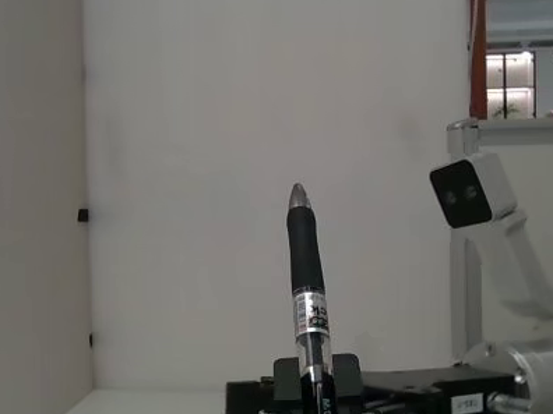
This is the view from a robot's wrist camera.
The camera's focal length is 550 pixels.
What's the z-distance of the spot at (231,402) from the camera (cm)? 29.5 centimeters.
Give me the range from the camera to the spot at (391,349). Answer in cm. 77.1 centimeters.
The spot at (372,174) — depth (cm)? 74.7 centimeters.
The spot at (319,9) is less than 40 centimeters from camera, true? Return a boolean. False
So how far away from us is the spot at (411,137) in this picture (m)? 0.738 meters.
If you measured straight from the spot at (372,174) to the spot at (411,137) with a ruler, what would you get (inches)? 2.9 inches.
